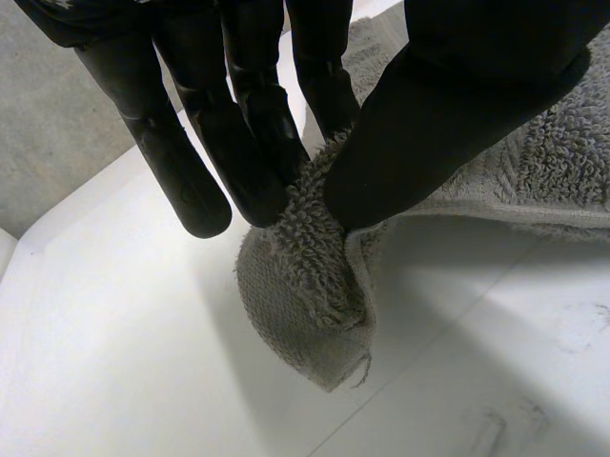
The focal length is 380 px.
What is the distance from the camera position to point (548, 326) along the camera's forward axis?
10.1 cm

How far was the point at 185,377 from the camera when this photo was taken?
0.522ft

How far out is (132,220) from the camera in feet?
1.056

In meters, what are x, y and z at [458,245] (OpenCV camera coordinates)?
(0.055, 0.005, 0.134)

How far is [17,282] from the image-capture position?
369 millimetres

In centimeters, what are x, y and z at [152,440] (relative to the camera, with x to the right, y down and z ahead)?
(-6.0, 8.2, 14.5)

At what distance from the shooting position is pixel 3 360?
26.0 centimetres

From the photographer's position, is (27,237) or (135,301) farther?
(27,237)

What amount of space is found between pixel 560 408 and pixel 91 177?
0.593 metres

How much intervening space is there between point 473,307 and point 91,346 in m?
0.206

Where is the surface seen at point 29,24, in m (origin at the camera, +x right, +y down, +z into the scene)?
(-0.329, -0.247, 0.442)

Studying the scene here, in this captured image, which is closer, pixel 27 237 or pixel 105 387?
pixel 105 387

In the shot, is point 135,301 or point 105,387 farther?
point 135,301

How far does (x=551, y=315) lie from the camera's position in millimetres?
102

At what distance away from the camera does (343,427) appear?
0.111 meters

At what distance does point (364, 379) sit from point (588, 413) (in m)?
0.056

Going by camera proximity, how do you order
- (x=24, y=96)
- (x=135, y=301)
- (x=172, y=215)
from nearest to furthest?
(x=135, y=301) → (x=172, y=215) → (x=24, y=96)

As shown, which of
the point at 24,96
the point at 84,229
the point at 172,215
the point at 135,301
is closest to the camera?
the point at 135,301

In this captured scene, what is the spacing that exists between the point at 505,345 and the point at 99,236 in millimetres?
338

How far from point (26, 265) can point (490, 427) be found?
45.9 centimetres

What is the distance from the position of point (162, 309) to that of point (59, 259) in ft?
0.700

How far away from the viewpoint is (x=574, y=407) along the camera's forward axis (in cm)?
8.6

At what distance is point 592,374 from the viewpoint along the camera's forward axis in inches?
3.50
